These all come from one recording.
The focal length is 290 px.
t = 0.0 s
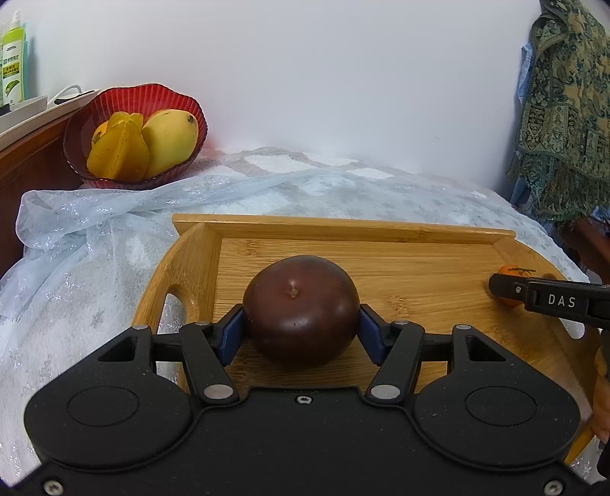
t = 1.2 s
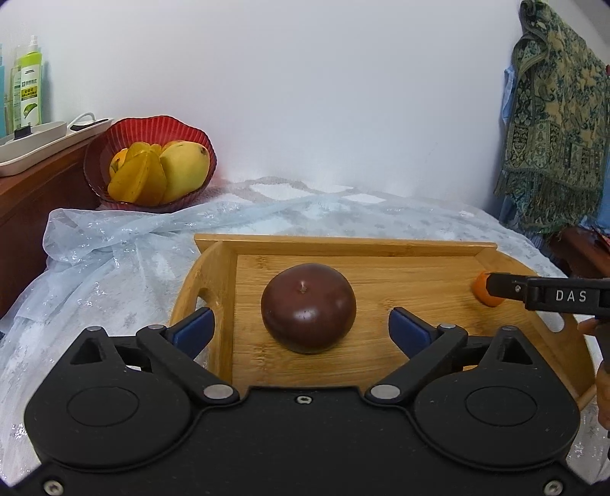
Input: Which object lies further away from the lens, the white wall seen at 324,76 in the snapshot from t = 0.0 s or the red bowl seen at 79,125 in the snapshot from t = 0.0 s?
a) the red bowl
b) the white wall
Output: b
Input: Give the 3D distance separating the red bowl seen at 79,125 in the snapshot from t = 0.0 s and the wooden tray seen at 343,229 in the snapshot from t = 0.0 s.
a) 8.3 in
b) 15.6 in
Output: b
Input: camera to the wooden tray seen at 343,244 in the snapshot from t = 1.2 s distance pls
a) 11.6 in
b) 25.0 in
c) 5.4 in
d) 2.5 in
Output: a
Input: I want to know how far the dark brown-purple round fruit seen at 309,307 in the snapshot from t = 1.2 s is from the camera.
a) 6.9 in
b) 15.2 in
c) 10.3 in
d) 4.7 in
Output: a
